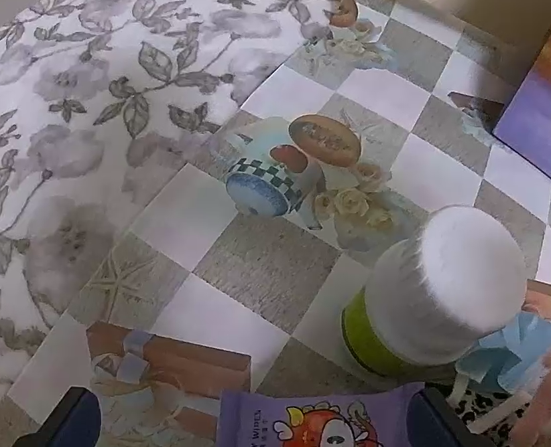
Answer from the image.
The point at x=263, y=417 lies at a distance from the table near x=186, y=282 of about 8.9 centimeters.
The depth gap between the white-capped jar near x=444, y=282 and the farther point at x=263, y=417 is 4.6 centimeters.
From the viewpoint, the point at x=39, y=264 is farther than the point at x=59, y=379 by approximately 3.1 centimeters.
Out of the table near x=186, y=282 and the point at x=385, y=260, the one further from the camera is the table near x=186, y=282.
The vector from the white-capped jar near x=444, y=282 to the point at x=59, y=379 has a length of 19.8 centimeters.
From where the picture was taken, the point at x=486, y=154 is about 30.7 centimeters away.
